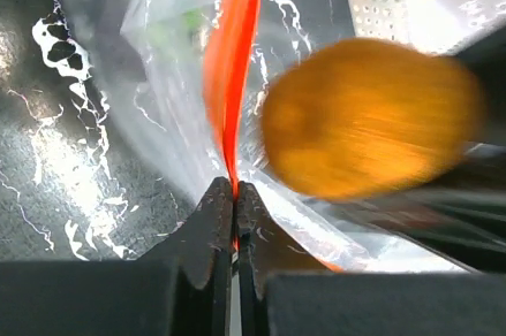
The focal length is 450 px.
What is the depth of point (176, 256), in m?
0.084
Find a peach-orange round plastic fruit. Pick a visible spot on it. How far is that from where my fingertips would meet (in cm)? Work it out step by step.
Where the fingertips would meet: pixel (238, 190), depth ≈ 14.9 cm
Peach-orange round plastic fruit: pixel (371, 116), depth ≈ 10.8 cm
Forward = object depth − fingertip depth = 10.8 − 14.9 = -4.1 cm
Right of the fingertips ≈ 3.3 cm
Down from the fingertips ≈ -2.3 cm
Straight-line distance = √(forward² + right² + down²) = √((-4.1)² + 3.3² + (-2.3)²) = 5.7 cm
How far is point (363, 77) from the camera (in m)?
0.111
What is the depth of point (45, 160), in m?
0.275
